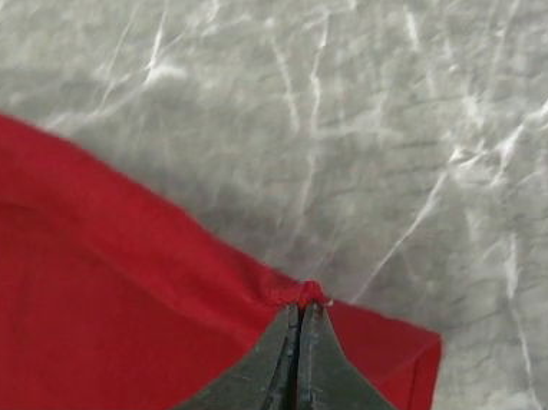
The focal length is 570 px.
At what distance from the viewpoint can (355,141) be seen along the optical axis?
0.983 feet

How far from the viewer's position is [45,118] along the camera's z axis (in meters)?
0.340

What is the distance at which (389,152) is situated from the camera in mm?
294

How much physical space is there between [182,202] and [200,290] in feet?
0.239

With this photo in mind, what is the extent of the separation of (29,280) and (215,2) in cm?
18.1

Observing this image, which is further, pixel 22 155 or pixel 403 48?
pixel 403 48

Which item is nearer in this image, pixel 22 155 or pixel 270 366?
pixel 270 366

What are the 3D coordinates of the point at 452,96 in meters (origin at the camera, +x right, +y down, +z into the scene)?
(0.093, -0.056, 0.293)

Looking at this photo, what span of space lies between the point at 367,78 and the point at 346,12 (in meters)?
0.040

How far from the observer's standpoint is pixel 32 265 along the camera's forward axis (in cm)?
28.4

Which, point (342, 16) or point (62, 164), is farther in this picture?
point (342, 16)

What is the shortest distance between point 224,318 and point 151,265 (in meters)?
0.043

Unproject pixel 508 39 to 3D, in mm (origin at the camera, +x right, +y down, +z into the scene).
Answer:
(123, -87, 292)

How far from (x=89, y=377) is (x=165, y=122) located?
141 millimetres

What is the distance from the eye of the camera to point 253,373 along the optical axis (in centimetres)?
9.6

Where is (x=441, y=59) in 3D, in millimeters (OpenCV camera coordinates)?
(89, -77, 298)

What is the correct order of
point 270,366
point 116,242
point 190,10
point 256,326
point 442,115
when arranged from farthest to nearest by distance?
point 190,10 → point 442,115 → point 116,242 → point 256,326 → point 270,366

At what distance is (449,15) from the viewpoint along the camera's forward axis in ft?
0.989

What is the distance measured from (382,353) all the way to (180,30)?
212 mm

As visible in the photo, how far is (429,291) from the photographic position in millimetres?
277

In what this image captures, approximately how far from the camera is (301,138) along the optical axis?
0.306m

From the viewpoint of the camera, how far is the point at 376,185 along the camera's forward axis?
0.293m

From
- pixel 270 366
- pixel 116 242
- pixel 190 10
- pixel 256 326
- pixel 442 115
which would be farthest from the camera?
pixel 190 10
